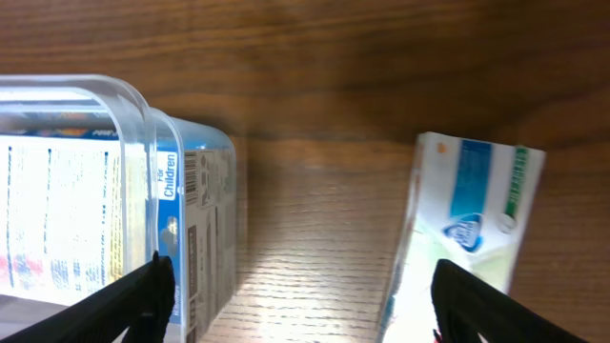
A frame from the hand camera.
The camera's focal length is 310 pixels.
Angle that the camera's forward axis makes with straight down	11 deg
